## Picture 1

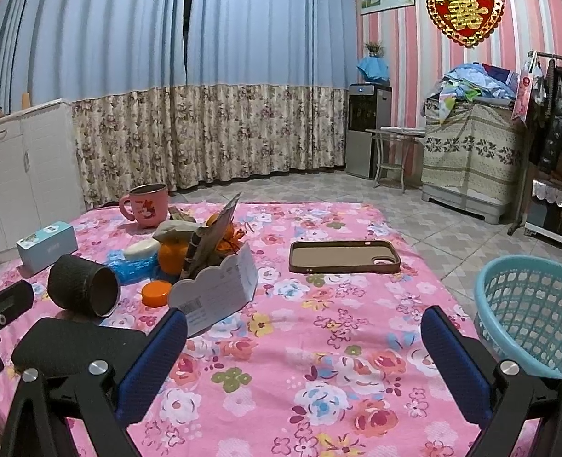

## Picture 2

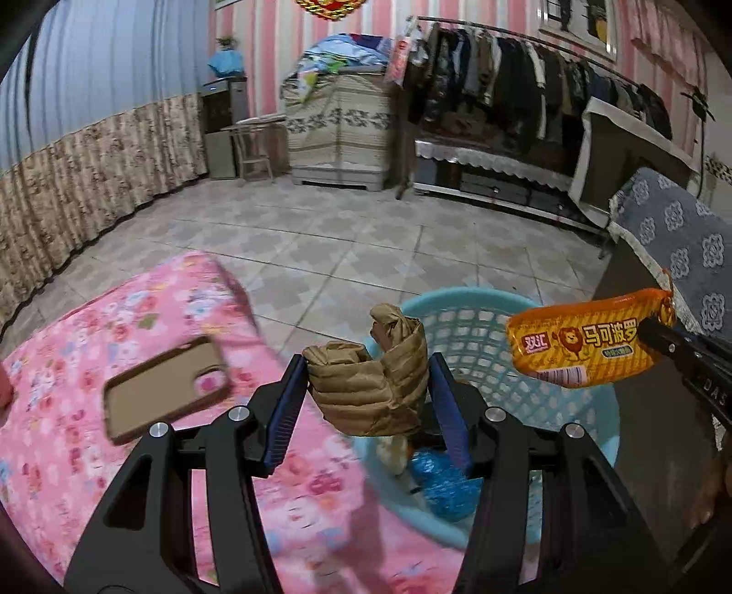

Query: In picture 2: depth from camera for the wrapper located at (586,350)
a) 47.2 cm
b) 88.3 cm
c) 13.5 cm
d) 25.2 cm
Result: c) 13.5 cm
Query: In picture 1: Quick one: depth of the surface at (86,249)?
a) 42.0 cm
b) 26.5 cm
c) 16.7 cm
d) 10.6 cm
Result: a) 42.0 cm
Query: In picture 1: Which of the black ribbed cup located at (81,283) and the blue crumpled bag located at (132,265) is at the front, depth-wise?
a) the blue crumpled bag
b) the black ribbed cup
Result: b) the black ribbed cup
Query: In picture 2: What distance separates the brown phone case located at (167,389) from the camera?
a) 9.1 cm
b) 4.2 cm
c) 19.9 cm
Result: c) 19.9 cm
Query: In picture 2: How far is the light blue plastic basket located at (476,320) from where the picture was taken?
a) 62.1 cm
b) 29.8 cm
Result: b) 29.8 cm
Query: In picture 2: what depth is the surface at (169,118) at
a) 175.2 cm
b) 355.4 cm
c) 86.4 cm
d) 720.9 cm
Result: a) 175.2 cm
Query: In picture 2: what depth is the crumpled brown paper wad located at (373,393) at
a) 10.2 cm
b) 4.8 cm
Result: a) 10.2 cm
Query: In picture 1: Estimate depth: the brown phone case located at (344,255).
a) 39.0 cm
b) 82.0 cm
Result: a) 39.0 cm
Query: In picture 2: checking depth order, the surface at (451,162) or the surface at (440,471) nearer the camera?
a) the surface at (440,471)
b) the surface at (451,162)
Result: a) the surface at (440,471)
